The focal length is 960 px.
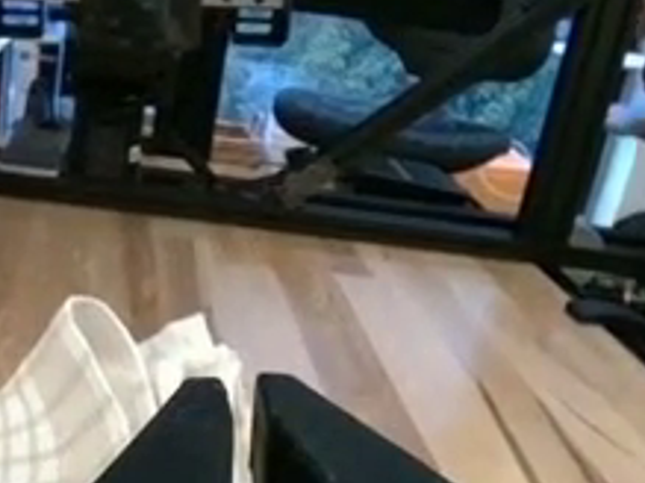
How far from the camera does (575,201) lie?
0.859m

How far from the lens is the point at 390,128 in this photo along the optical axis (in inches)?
36.26

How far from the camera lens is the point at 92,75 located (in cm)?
71.1

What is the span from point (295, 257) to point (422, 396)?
0.228 metres

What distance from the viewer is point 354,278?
76.7 centimetres

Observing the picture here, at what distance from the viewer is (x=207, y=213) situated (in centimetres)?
84.3

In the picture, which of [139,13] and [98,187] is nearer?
[139,13]

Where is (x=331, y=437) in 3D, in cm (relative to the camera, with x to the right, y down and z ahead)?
(0.0, 1.8, 8.8)

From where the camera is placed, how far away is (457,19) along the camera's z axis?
1.327 meters

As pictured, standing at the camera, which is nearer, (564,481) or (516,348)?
(564,481)

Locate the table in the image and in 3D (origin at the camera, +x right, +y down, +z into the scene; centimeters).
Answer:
(472, 396), at (8.7, 9.4, 60.4)

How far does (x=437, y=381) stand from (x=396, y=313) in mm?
105

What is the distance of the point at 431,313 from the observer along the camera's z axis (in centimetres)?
72.9

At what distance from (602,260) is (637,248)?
0.112ft

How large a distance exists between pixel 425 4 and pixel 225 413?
1280mm

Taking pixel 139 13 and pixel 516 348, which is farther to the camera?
pixel 516 348

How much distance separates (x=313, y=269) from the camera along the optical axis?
0.772 m

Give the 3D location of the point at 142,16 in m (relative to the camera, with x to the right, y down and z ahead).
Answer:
(-0.100, -0.125, 0.522)
